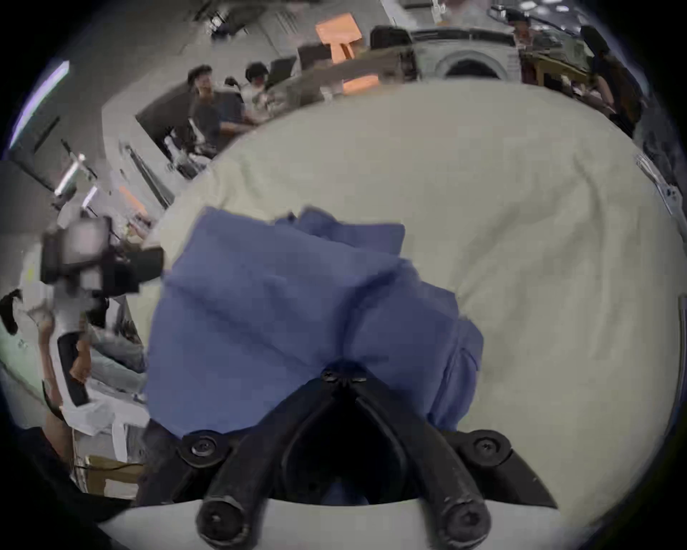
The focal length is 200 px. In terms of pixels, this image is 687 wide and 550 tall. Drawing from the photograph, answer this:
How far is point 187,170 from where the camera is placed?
2.570 meters

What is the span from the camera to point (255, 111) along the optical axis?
1.220m

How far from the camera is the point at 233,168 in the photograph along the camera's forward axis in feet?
1.582

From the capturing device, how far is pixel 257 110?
122.4 cm

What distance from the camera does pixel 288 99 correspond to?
108.4 centimetres

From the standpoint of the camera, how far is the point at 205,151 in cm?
215.0
